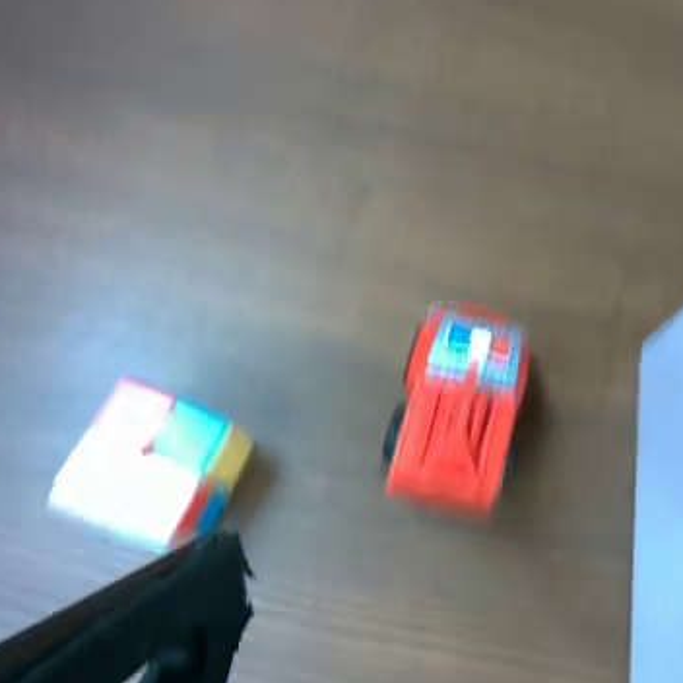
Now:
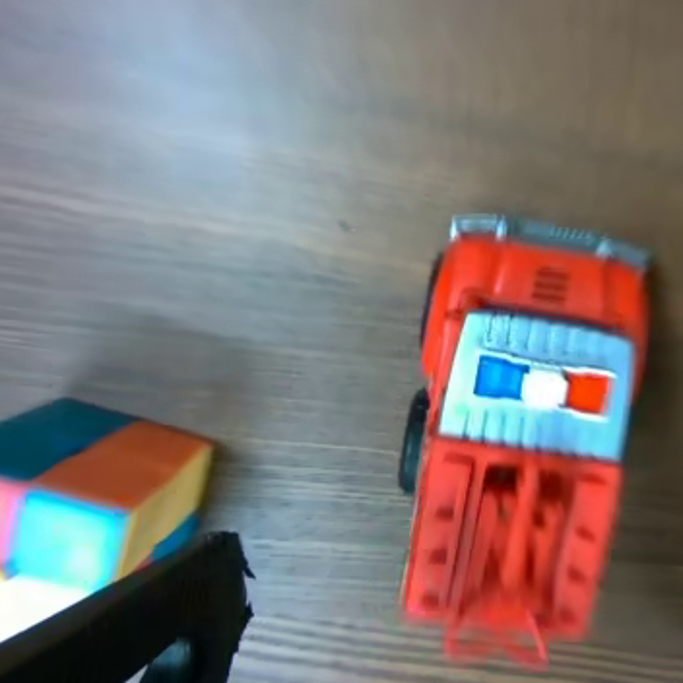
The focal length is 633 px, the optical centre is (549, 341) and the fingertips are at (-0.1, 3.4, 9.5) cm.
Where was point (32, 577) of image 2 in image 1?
[166, 456]
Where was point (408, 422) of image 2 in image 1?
[390, 424]
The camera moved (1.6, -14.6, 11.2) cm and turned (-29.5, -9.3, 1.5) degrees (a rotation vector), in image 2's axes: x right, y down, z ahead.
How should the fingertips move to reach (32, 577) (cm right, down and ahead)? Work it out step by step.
Match in image 1: (166, 456)
Lens distortion: small
Without the rotation = (166, 456) rotated by (29.5, 9.3, -1.5) degrees = (284, 133)
Shift in y = 133 - 577 = -444 px
Pixels from centre = 133 - 341 = -208 px
Depth = (focal length * move down - pixels from centre * move ahead) / shift = (633 * (-14.6) - (-208) * 11.2) / (-444) = (-9241.8 - (-2329.6)) / (-444) = -6912.2 / (-444) = 15.6 cm
Right of the camera ≈ -13.0 cm
Down from the camera ≈ 5.9 cm
From the fingertips = (right, down, depth) - fingertips = (-13.0, 5.9, 15.6) - (-0.1, 3.4, 9.5) = (-12.9, 2.5, 6.1) cm
Would the fingertips close on that exact spot? no
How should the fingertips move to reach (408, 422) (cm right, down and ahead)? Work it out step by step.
Match in image 1: (390, 424)
Lens distortion: small
Without the rotation = (390, 424) rotated by (29.5, 9.3, -1.5) degrees = (489, 90)
Shift in y = 90 - 422 = -332 px
Pixels from centre = 90 - 341 = -251 px
Depth = (focal length * move down - pixels from centre * move ahead) / shift = (633 * (-14.6) - (-251) * 11.2) / (-332) = (-9241.8 - (-2811.2)) / (-332) = -6430.6 / (-332) = 19.4 cm
Right of the camera = (x - centre x) * depth / focal length = (408 - 549) * 19.4 / 633 = -4.3 cm
Down from the camera = (y - centre y) * depth / focal length = (422 - 341) * 19.4 / 633 = 2.5 cm
From the fingertips = (right, down, depth) - fingertips = (-4.3, 2.5, 19.4) - (-0.1, 3.4, 9.5) = (-4.2, -0.9, 9.9) cm
Would the fingertips close on that exact spot? no
